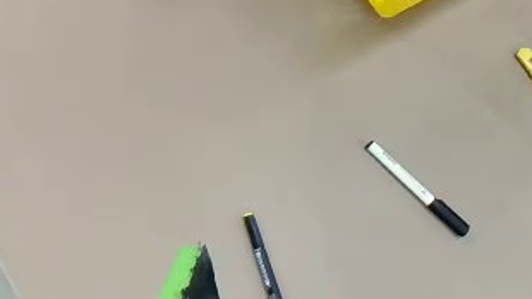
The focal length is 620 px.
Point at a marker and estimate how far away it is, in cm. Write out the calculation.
Location: (435, 205)
Edge pixels: (368, 143), (465, 232)
Apparent size = √((465 − 368)² + (232 − 143)²) = 132 px
Real size ≈ 13.7 cm
Depth = focal length × real size ÷ apparent size = 620 × 13.7 ÷ 132 = 64.3 cm
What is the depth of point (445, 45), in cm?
71.2
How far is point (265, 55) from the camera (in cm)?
62.8
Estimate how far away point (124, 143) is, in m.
0.543
